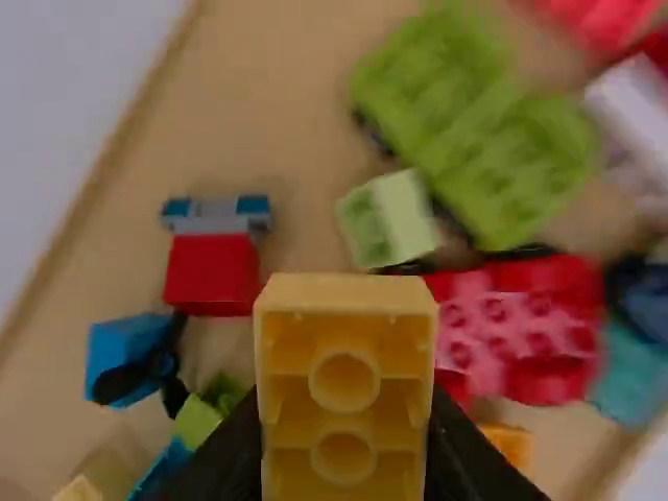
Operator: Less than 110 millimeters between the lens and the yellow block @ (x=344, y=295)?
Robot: Yes
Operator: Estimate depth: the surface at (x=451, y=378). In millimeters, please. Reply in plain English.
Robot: Its depth is about 154 millimeters.
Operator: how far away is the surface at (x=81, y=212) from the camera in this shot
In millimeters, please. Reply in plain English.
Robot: That's 192 millimeters.
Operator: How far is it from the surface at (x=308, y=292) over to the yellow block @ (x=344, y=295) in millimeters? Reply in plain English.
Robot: That's roughly 7 millimeters.
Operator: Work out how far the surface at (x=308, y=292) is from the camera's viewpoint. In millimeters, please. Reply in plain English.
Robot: 78 millimeters.
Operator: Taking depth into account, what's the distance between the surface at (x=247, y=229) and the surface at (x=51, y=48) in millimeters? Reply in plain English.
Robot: About 134 millimeters.
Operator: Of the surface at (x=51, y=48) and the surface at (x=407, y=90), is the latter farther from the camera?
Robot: No
